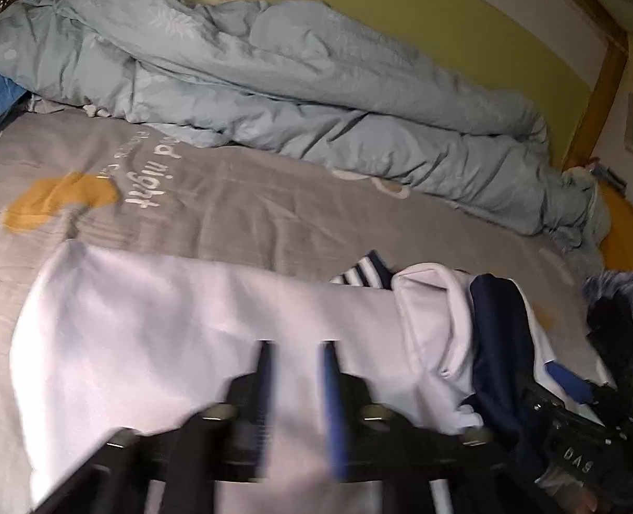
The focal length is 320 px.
| depth to the grey bed sheet at pixel (246, 208) | 36.1 centimeters |
| the large white garment at pixel (153, 333) camera distance | 14.9 centimeters |
| pixel (502, 316) z distance from camera | 20.6 centimeters |
| distance from the striped cuff at pixel (361, 273) to the yellow-green headboard at pixel (403, 5) | 81.0 centimeters |
| pixel (257, 282) vs the striped cuff at pixel (361, 273) nearer | Pixel (257, 282) |
| closer to camera (pixel (327, 82) vs the yellow-green headboard at pixel (403, 5)) | Pixel (327, 82) |
| est. distance the rumpled grey-blue duvet at pixel (299, 88) to the large white garment at pixel (153, 333) | 41.1 centimeters |
| pixel (66, 290)-the rumpled grey-blue duvet at pixel (299, 88) closer to camera | Pixel (66, 290) |
